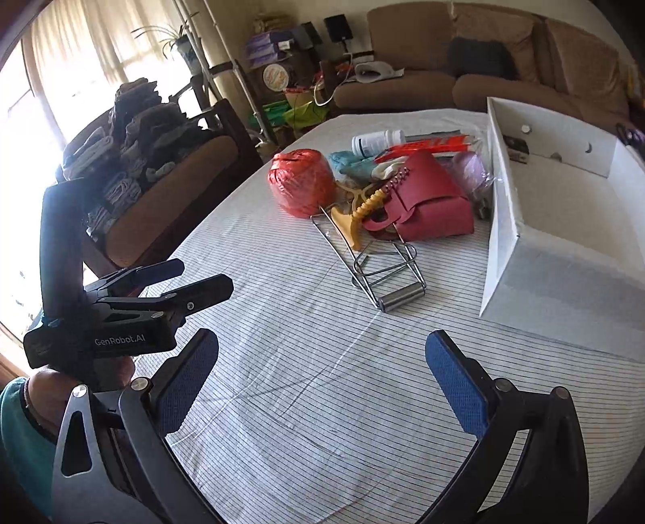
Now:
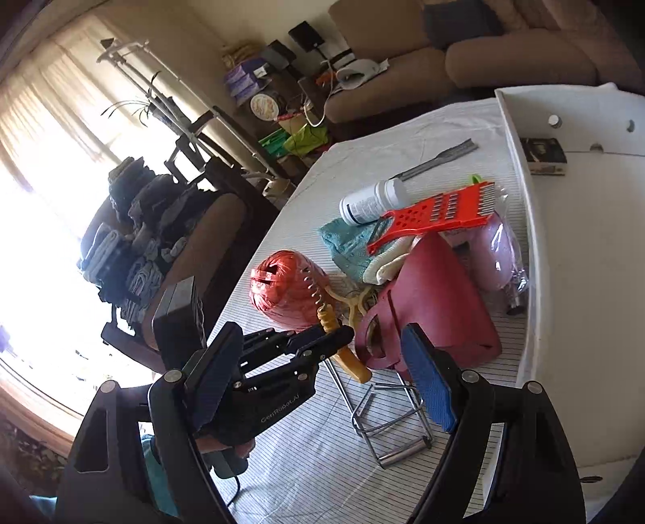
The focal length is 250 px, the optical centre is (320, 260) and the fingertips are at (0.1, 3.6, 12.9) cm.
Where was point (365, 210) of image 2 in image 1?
[373, 144]
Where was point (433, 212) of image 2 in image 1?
[429, 144]
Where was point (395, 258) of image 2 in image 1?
[399, 162]
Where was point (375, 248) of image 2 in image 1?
[382, 160]
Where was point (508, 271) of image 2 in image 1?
[479, 180]
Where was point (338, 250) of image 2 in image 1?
[346, 165]
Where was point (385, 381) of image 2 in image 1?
[378, 249]
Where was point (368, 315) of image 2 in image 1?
[370, 196]
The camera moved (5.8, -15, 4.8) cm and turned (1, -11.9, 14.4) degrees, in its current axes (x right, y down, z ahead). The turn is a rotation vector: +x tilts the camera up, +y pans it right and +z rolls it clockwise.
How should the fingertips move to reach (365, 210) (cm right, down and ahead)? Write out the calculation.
Match in image 1: (373, 144)
Lens distortion: too large to triangulate
Depth ≈ 32.1 cm
Right of the camera ≈ 6.0 cm
Down from the camera ≈ -6.6 cm
Offset = (right, down, depth) − fingertips = (6.0, -6.6, 32.1) − (0.1, 3.6, 12.9) = (5.9, -10.2, 19.2) cm
Is that point where the fingertips would close? no
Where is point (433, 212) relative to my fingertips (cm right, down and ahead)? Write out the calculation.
Match in image 1: (429, 144)
Lens distortion: too large to triangulate
Depth ≈ 21.5 cm
Right of the camera ≈ 10.7 cm
Down from the camera ≈ -4.5 cm
Offset = (right, down, depth) − fingertips = (10.7, -4.5, 21.5) − (0.1, 3.6, 12.9) = (10.6, -8.1, 8.6) cm
Is that point where the fingertips would close? no
